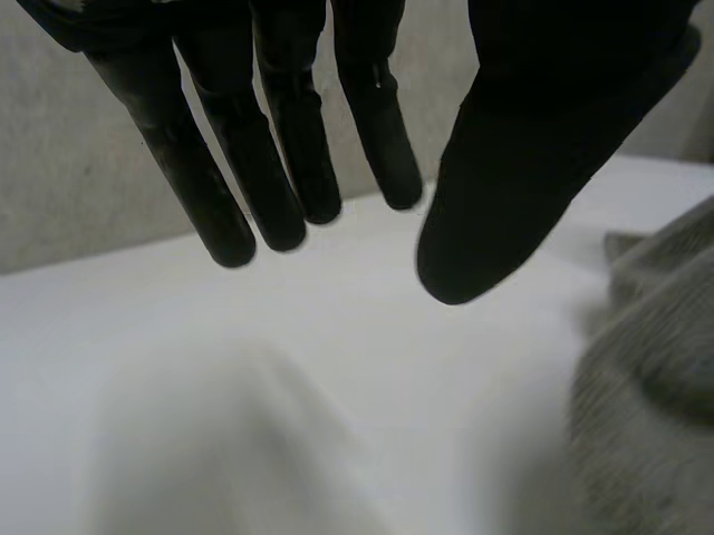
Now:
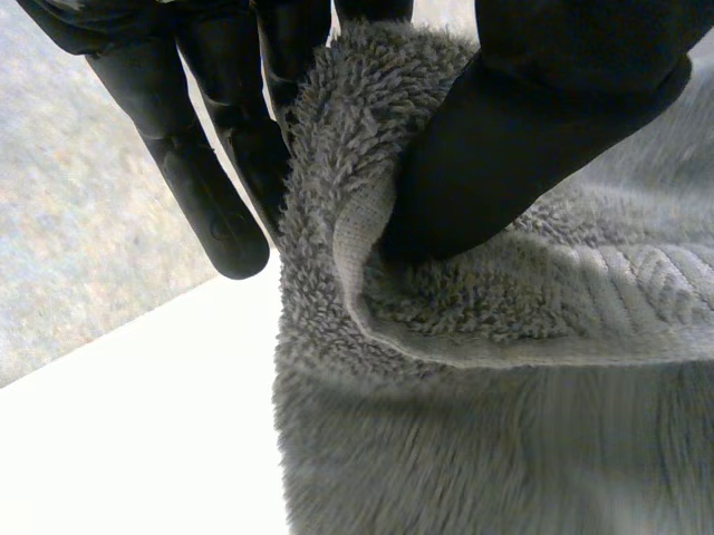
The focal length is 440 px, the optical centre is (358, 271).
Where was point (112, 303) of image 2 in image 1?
[35, 235]
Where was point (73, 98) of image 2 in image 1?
out of view
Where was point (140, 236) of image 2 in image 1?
[93, 166]
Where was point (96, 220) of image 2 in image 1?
[43, 131]
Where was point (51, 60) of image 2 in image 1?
out of view
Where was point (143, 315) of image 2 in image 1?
[72, 262]
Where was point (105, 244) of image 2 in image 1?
[46, 163]
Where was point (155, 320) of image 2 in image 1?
[91, 269]
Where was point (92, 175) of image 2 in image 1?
[53, 75]
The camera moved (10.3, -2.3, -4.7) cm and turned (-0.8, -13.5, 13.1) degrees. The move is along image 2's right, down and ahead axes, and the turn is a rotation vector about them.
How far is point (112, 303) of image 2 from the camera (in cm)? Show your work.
Match in image 1: (35, 235)
Lens distortion: small
With the camera's turn undone = (35, 235) rotated by (0.8, 13.5, -13.1) degrees = (172, 288)
Shift in x = 172 − 112 = 60 px
Pixels from centre = 172 − 358 = -186 px
Depth = (focal length × move right − pixels from centre × move ahead) ÷ shift = (440 × 10.3 − (-186) × (-4.7)) ÷ 60 = (4532 − 874.2) ÷ 60 = 3657.8 ÷ 60 = 61.0 cm
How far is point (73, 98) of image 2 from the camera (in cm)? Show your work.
Match in image 1: out of view, so can't triangulate
Depth ≈ 54.3 cm
